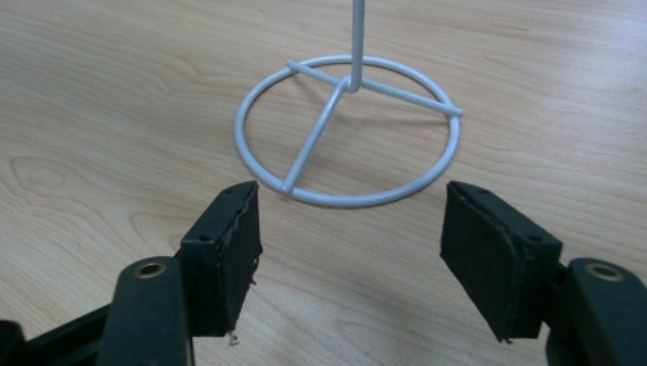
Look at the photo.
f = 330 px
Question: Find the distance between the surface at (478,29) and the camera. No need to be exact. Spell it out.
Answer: Eleven inches.

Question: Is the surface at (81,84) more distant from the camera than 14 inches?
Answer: No.

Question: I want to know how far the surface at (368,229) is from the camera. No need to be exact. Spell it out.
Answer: Six inches.

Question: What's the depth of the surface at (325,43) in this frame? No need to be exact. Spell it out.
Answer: Eleven inches.

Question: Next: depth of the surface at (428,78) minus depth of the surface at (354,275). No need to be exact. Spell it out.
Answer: Three inches.

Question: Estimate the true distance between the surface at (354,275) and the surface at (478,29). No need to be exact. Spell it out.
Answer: Ten inches.

